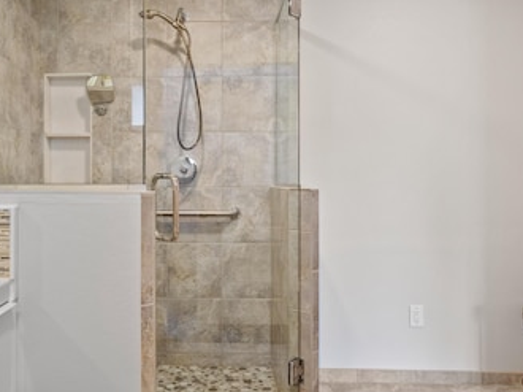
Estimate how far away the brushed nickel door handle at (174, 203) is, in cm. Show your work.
Endpoints: (163, 172), (170, 241)
Real span: about 27.9 cm
Span in the image = sqrt((170 - 163)^2 + (241 - 172)^2) = 69 px
Focal length: about 500 px
Depth = focal length * real span / span in the image = 500 * 27.9 / 69 = 202.2 cm
